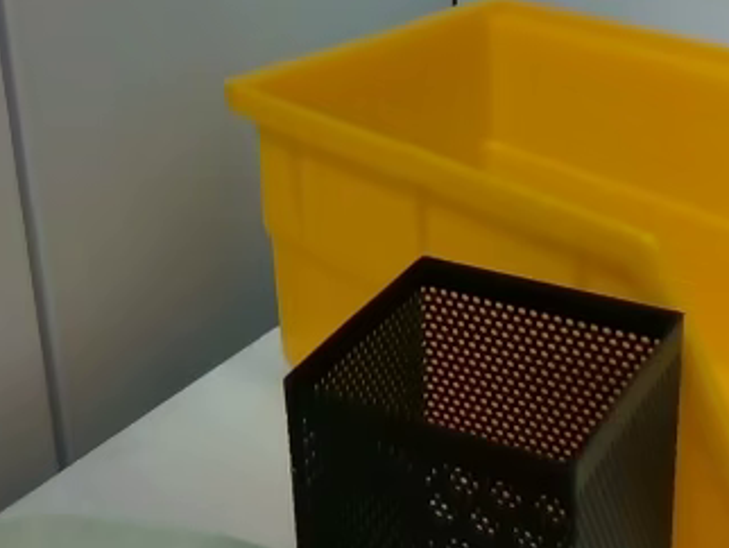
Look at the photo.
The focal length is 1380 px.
How far is pixel (542,340) from where the picture was taken?
Answer: approximately 14.4 inches
How far is pixel (50,80) from where the picture was taken?
Answer: approximately 18.9 inches
How far is pixel (689,331) from where the picture was taken?
Answer: approximately 13.7 inches
How far is pixel (549,490) from where the picture was taken?
Answer: approximately 11.6 inches
How far is pixel (589,338) from where the picture was taken?
Answer: approximately 14.0 inches
How far is pixel (220,270) from where the picture was taken?
Answer: approximately 23.7 inches
how far away is pixel (220,270) from pixel (589,338)
Answer: approximately 10.8 inches
